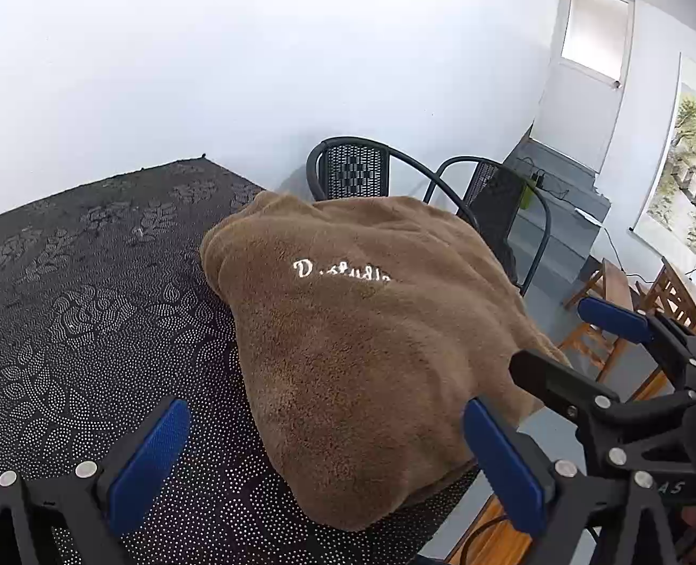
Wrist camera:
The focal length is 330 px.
I'd like to know the distance between pixel (144, 352) and pixel (164, 287).
[A] 18.4 cm [B] 38.2 cm [C] 79.4 cm [D] 8.8 cm
Answer: D
Give the depth of pixel (259, 321) relative to the camera.
[A] 38.2 cm [B] 18.5 cm
Answer: B
What is the depth value of pixel (100, 271)?
[A] 29.2 cm [B] 45.3 cm
Answer: A
Tell me the distance from the viewpoint to pixel (282, 352).
[A] 17.0 cm [B] 4.9 cm [C] 11.2 cm [D] 7.4 cm
Answer: A
Compute the depth of pixel (164, 287) in camera coordinates.
[A] 14.8 cm [B] 29.1 cm
Answer: B
What's the distance from my viewpoint to pixel (107, 505)?
[A] 2.3 cm [B] 8.8 cm [C] 4.5 cm
Answer: C
Straight-line distance, pixel (587, 204) to pixel (107, 505)?
[A] 321.2 cm [B] 160.5 cm [C] 80.2 cm
Answer: A
